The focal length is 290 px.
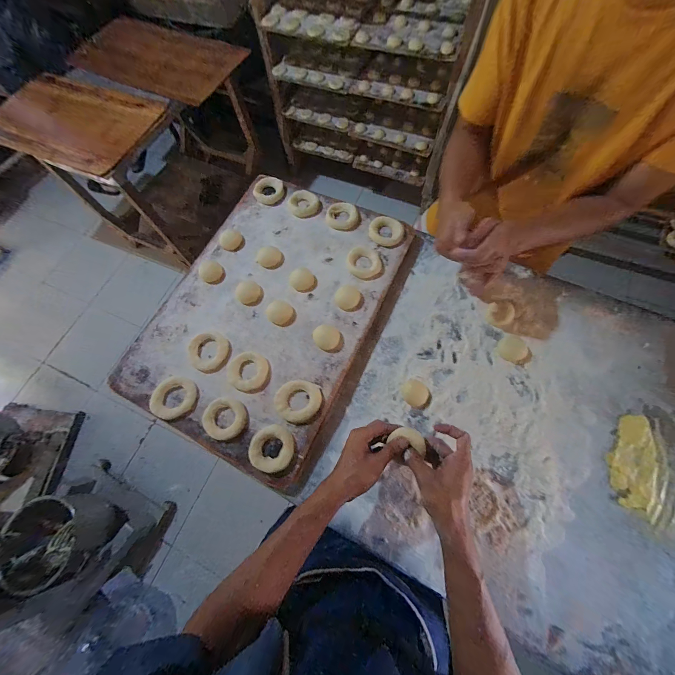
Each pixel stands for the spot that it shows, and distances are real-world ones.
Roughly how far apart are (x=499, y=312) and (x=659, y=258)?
1.449 m

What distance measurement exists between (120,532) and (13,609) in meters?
0.343

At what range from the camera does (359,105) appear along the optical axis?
4.955 feet

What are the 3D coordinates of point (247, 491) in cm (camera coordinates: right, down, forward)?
(-45.5, 77.4, 146.0)

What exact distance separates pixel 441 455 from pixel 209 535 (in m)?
1.445

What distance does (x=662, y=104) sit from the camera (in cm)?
43.0

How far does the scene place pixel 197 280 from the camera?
2.091 feet

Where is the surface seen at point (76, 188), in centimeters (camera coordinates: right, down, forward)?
(-131.1, -74.9, 145.7)

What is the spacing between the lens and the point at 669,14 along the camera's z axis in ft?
1.257

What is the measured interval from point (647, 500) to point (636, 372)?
0.218 meters

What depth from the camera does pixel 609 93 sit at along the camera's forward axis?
46.1cm

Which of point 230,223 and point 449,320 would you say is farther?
point 230,223

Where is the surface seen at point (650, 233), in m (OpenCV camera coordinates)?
(1.493, -0.495, 1.387)

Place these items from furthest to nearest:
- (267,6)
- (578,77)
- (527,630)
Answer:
(267,6) > (578,77) > (527,630)

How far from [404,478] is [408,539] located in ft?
0.291

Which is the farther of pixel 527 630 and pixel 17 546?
pixel 17 546

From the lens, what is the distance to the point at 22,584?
3.595 feet

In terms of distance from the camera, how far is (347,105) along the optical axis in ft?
4.944

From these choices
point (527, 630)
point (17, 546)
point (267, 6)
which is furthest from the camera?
point (267, 6)

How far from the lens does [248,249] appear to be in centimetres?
64.9

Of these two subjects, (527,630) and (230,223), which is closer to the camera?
(527,630)

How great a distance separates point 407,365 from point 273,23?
177.8 cm

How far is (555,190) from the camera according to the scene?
57.6 centimetres
